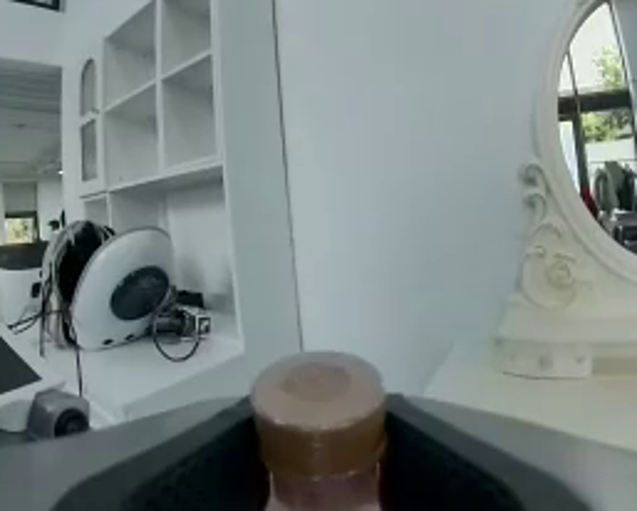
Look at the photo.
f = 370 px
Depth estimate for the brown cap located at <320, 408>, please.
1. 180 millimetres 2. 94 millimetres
2. 94 millimetres
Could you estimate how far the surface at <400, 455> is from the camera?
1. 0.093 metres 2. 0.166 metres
1. 0.093 metres
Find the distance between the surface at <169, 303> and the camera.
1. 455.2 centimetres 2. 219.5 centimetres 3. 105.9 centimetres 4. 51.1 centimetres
3. 105.9 centimetres
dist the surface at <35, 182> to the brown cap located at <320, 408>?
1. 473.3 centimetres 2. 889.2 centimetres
1. 473.3 centimetres
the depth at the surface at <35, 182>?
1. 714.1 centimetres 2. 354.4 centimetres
2. 354.4 centimetres
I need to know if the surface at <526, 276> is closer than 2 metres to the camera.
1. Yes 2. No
1. Yes
